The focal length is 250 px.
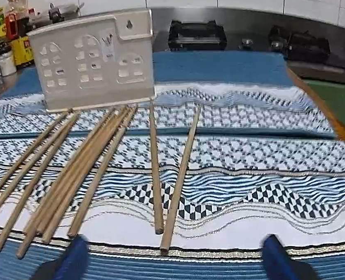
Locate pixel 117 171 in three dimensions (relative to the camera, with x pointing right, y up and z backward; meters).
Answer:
(-0.060, -0.033, -0.271)

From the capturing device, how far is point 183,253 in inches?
7.28

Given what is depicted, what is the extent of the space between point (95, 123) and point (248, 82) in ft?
0.956

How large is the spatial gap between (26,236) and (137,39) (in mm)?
296

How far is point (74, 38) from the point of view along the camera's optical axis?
33.5 centimetres

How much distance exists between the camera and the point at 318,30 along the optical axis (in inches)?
41.24

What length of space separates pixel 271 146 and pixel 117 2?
109.1 centimetres

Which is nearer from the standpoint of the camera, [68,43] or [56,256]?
[56,256]

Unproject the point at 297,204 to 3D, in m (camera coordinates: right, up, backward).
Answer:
(0.122, -0.060, -0.220)

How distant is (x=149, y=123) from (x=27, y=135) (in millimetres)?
191

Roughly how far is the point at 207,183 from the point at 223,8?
1.057m

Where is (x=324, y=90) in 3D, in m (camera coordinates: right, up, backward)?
(0.488, 0.175, -0.709)

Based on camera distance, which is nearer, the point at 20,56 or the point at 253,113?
the point at 253,113

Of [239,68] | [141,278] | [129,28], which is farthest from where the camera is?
[239,68]

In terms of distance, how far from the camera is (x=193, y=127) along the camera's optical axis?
1.083ft

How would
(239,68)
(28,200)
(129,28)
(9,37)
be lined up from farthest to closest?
(9,37), (239,68), (129,28), (28,200)

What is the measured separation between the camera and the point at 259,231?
198mm

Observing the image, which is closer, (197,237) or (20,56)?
(197,237)

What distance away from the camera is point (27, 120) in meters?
0.382

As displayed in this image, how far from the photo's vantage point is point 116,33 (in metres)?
0.340

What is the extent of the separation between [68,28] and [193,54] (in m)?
0.313

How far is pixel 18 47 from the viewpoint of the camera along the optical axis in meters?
0.766

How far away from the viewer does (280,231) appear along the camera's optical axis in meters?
0.195
